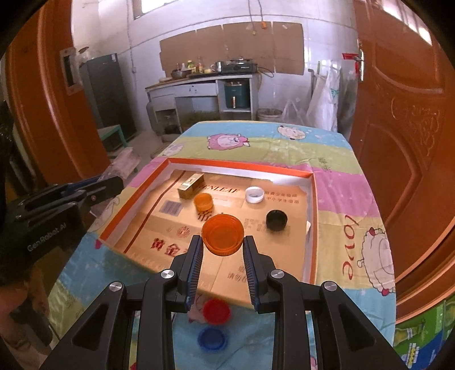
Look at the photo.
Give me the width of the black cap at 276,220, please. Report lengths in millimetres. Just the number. 30
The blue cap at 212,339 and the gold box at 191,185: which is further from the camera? gold box
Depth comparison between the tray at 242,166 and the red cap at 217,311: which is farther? tray
